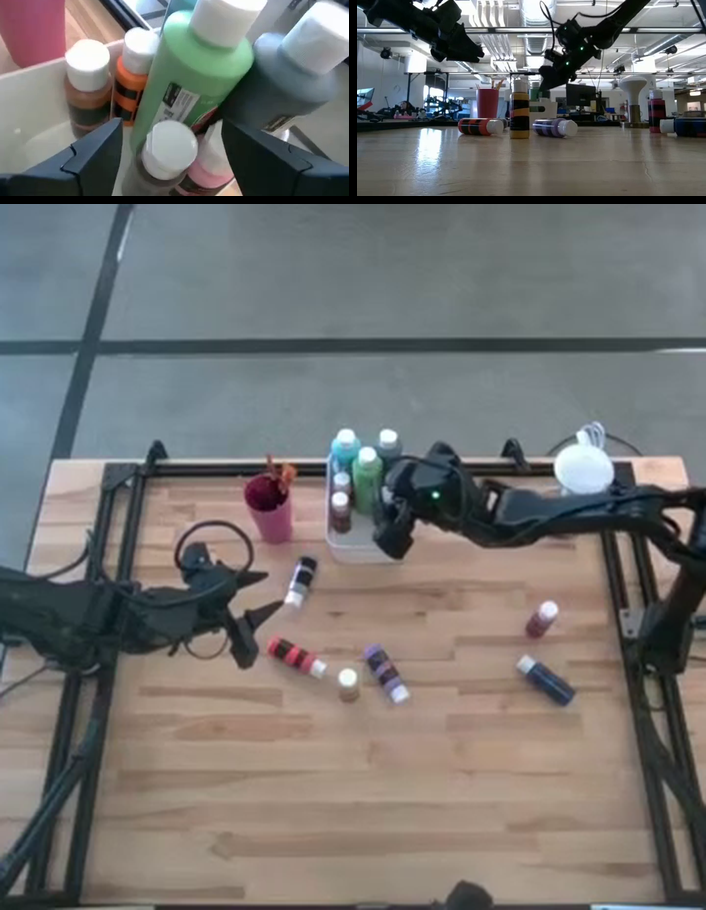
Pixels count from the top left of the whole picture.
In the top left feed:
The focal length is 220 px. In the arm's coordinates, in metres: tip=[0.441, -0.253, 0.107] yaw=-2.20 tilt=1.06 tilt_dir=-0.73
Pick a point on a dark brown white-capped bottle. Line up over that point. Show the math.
Dark brown white-capped bottle: at (161, 164)
Spot straight below the gripper: (173, 137)
Gap right in the image ~ -0.006 m
Gap up in the image ~ -0.013 m
Image right, in the arm's axes = (cos(yaw), sin(yaw)) = (cos(-2.20), sin(-2.20)) = (-0.589, -0.808)
Image up, in the arm's axes = (-sin(yaw), cos(yaw)) = (0.808, -0.589)
Move = gap right * image right + gap up * image up = -0.006 * (-0.589, -0.808) + (-0.013) * (0.808, -0.589) = (-0.007, 0.013) m
Goal = tip + move = (0.441, -0.253) + (-0.007, 0.013) = (0.434, -0.240) m
Distance to move = sqrt((-0.007)**2 + 0.013**2) = 0.015 m
Lined up before the move (within 0.02 m)? 0.015 < 0.02, so yes
